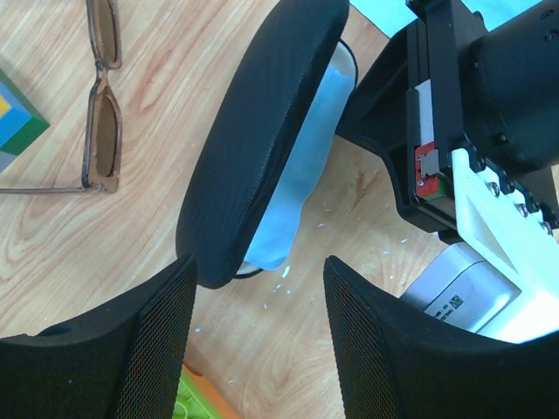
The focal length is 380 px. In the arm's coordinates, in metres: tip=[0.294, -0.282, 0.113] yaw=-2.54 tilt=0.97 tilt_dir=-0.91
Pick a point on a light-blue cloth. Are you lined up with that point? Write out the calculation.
Light-blue cloth: at (272, 242)
Where the gripper would land if lowered vertically: (270, 256)
Error right in the image ≈ 0.001 m
Error up in the image ≈ 0.009 m
Image right, in the arm's axes = (cos(yaw), sin(yaw)) = (cos(-2.54), sin(-2.54)) = (-0.824, -0.566)
Image up, in the arm's axes = (-sin(yaw), cos(yaw)) = (0.566, -0.824)
Move = error right × image right + error up × image up = 0.001 × (-0.824, -0.566) + 0.009 × (0.566, -0.824) = (0.004, -0.008) m
New position = tip + move = (0.294, -0.282) + (0.004, -0.008) = (0.298, -0.290) m
Distance to move = √(0.004² + (-0.008)²) = 0.009 m
Lined up (within 0.02 m)? 0.009 < 0.02, so yes
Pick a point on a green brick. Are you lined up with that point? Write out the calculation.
Green brick: at (23, 139)
Where the gripper would land if lowered vertically: (270, 256)
Error right in the image ≈ -0.171 m
Error up in the image ≈ 0.075 m
Image right, in the arm's axes = (cos(yaw), sin(yaw)) = (cos(-2.54), sin(-2.54)) = (-0.824, -0.566)
Image up, in the arm's axes = (-sin(yaw), cos(yaw)) = (0.566, -0.824)
Move = error right × image right + error up × image up = -0.171 × (-0.824, -0.566) + 0.075 × (0.566, -0.824) = (0.183, 0.035) m
New position = tip + move = (0.294, -0.282) + (0.183, 0.035) = (0.477, -0.247) m
Distance to move = √(0.183² + 0.035²) = 0.186 m
Lined up (within 0.02 m)? 0.186 ≥ 0.02, so no
